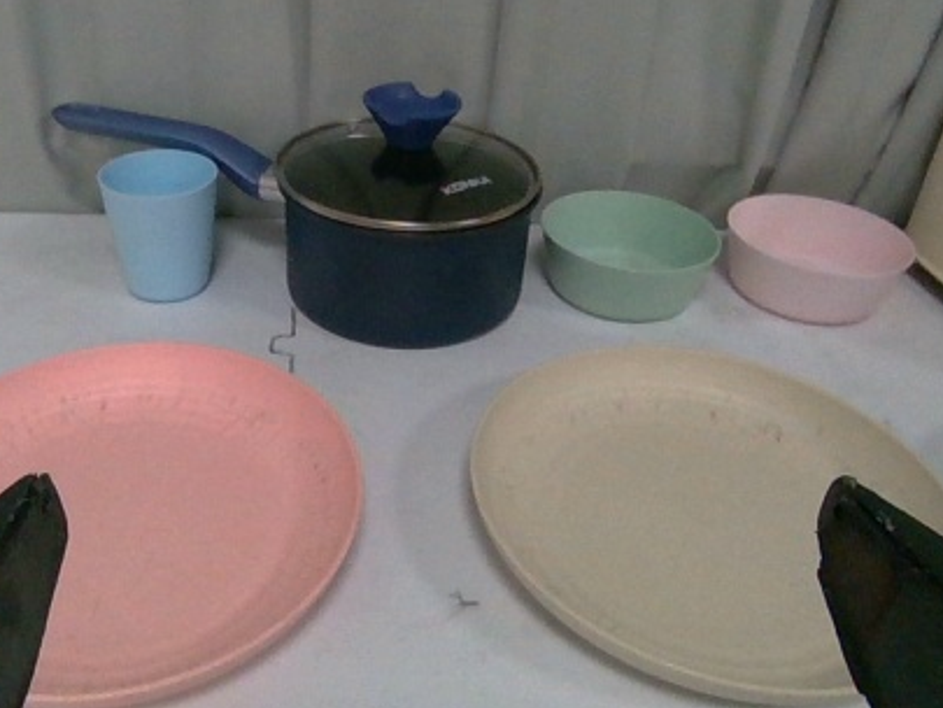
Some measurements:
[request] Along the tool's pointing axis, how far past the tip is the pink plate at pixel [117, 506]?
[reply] 26.0 centimeters
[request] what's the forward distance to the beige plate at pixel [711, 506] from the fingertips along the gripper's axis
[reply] 26.2 centimeters
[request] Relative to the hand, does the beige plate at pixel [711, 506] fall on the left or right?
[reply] right
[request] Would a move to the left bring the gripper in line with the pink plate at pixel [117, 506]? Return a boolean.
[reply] true
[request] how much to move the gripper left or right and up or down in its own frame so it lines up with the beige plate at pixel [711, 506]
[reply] right by 17.5 centimeters and down by 25.0 centimeters
